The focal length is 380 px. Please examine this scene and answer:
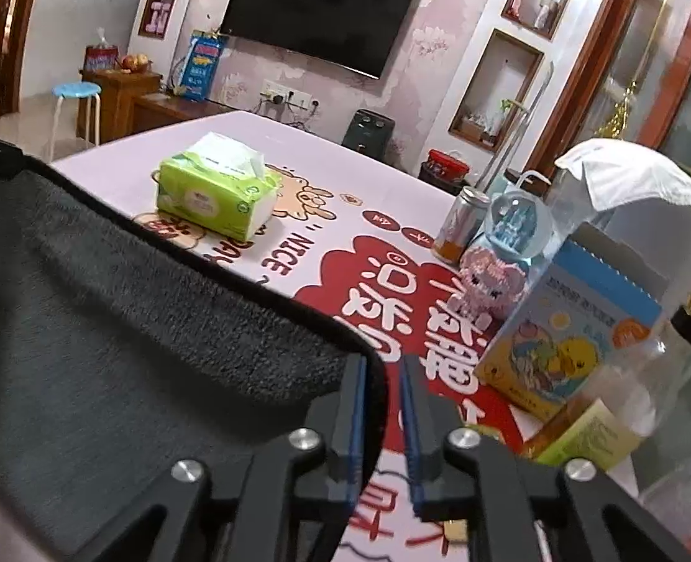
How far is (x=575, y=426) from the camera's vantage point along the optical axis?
0.23 m

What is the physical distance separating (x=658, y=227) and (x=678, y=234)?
0.123ft

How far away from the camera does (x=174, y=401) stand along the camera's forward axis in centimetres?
14.3

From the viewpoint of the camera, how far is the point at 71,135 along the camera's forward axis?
2041 mm

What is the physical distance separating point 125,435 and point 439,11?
2192 mm

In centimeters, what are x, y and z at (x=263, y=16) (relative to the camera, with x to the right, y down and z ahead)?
(-53.1, -155.5, 182.6)

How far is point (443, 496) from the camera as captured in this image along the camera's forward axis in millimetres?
63

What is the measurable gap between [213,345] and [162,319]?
2.9cm

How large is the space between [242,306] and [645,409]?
0.27 metres

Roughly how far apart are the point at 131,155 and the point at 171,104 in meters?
1.84

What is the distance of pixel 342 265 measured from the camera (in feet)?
1.54

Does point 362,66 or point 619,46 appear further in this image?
point 362,66

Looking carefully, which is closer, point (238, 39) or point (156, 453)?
point (156, 453)

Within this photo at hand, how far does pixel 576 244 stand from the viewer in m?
0.28

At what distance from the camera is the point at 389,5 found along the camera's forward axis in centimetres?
163.0

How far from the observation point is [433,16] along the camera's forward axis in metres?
1.64

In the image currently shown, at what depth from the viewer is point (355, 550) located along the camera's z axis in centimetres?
20.4

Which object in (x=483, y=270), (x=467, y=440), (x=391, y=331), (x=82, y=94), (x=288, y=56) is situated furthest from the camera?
(x=288, y=56)

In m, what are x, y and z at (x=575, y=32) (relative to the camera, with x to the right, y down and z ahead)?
(1.146, -1.273, 1.361)

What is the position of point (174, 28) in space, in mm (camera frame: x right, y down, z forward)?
(-1200, -1662, 1958)

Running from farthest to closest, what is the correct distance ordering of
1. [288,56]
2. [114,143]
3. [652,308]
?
[288,56] → [114,143] → [652,308]

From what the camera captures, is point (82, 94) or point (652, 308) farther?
point (82, 94)

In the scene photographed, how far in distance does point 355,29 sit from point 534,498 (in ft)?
7.20
